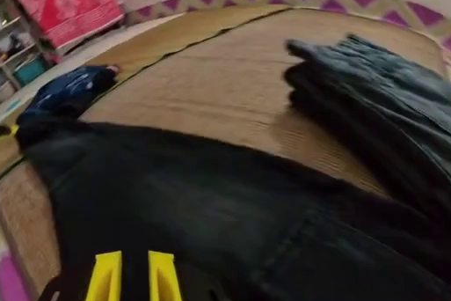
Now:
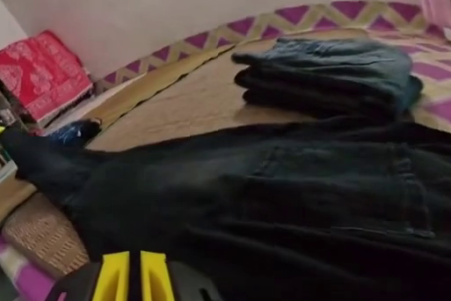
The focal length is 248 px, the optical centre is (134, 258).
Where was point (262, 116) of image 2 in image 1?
[305, 144]
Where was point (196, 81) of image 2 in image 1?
[237, 43]
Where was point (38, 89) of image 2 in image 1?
[62, 14]
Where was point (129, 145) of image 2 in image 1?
[140, 122]
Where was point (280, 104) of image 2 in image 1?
[332, 130]
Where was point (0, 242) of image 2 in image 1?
out of view
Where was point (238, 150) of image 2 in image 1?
[261, 195]
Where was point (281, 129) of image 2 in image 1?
[323, 183]
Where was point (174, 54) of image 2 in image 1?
out of view
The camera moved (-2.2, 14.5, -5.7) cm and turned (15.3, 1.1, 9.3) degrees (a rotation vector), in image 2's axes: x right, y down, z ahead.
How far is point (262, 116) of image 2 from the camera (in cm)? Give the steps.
Match in image 1: (305, 144)
Lens distortion: too large to triangulate
Estimated depth ≈ 40.4 cm
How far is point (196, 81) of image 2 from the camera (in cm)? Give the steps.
Match in image 1: (237, 43)
Lens distortion: too large to triangulate
Estimated depth ≈ 86.2 cm
